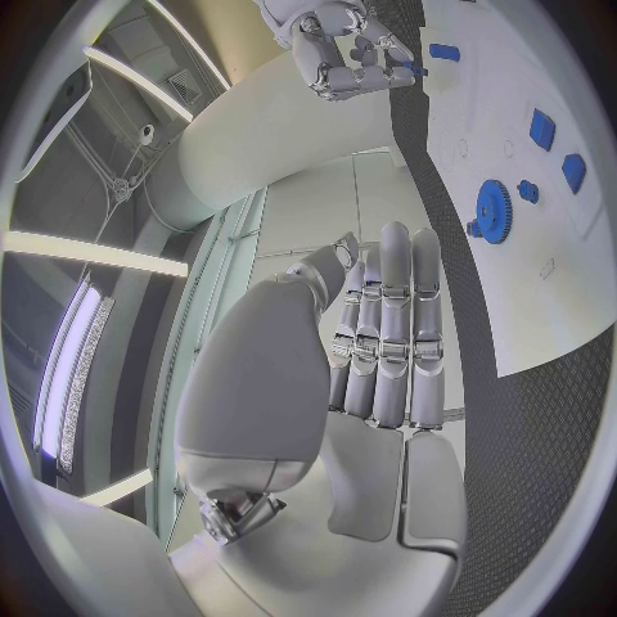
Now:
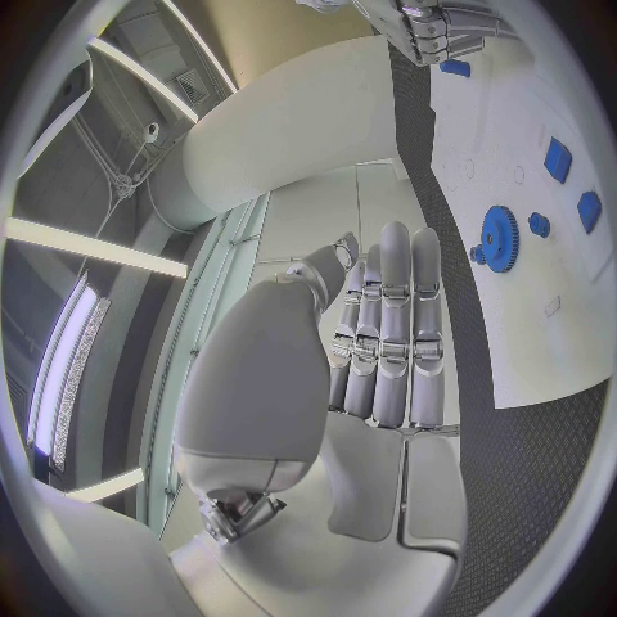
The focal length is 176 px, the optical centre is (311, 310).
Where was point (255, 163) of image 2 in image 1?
[251, 159]
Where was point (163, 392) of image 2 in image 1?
[169, 392]
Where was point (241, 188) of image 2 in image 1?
[238, 184]
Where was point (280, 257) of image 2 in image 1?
[280, 250]
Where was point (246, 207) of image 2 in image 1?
[243, 203]
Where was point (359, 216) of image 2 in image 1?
[357, 205]
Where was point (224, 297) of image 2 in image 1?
[225, 294]
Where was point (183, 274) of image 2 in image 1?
[184, 273]
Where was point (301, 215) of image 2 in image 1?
[299, 207]
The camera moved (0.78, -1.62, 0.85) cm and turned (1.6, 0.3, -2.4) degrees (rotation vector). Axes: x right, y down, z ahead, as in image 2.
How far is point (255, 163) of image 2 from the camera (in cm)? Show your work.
Same point in image 1: (251, 159)
Lens distortion: too large to triangulate
Depth: about 113.7 cm
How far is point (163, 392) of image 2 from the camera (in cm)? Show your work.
Same point in image 1: (169, 392)
Lens distortion: too large to triangulate
Depth: about 105.7 cm
